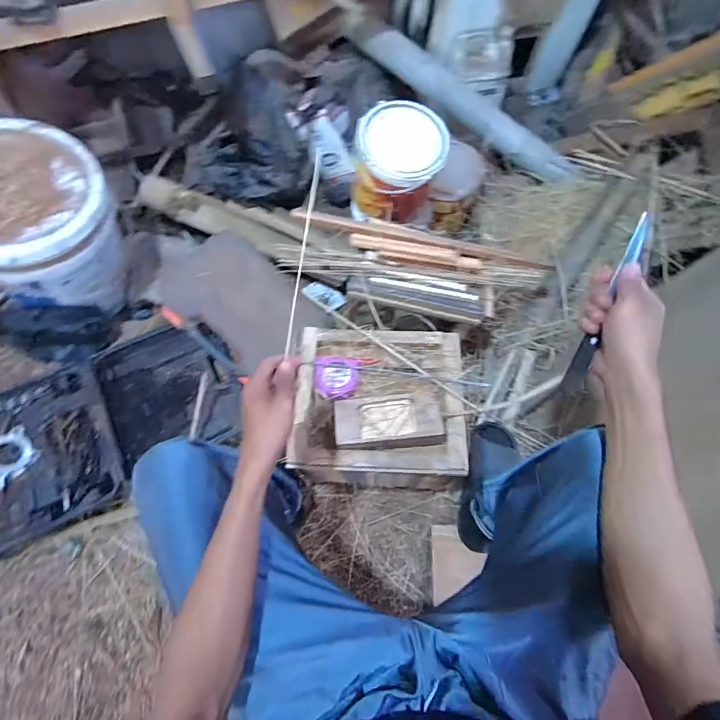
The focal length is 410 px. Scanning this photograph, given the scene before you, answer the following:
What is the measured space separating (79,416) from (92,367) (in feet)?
0.36

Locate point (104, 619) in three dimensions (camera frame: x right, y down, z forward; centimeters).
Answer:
(-48.6, 49.4, 78.8)

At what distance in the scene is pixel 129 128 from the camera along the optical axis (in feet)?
3.92

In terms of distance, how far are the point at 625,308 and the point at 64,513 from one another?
3.314ft

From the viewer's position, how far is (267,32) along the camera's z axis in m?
1.18

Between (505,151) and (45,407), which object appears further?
(505,151)

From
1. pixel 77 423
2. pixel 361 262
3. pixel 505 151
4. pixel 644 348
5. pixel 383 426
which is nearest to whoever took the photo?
pixel 644 348

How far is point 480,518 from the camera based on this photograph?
702 millimetres

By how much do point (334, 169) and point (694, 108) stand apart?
92.0cm

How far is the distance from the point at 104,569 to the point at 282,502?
422 millimetres

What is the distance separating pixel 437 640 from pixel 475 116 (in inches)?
47.14

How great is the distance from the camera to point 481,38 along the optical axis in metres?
1.09

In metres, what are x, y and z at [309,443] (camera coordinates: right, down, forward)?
(-0.083, 0.137, 0.682)

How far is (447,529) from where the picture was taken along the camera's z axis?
33.68 inches

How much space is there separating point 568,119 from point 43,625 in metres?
1.80

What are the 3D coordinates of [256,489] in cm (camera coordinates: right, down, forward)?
(-10.7, 13.3, 42.7)

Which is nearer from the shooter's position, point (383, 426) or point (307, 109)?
point (383, 426)

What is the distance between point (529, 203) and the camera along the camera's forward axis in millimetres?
1119

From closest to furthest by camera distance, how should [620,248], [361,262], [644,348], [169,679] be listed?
[169,679] < [644,348] < [361,262] < [620,248]

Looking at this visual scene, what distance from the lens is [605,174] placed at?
3.469 ft

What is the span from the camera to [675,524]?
0.36 metres

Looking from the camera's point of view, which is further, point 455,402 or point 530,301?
point 530,301

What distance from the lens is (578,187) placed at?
41.93 inches
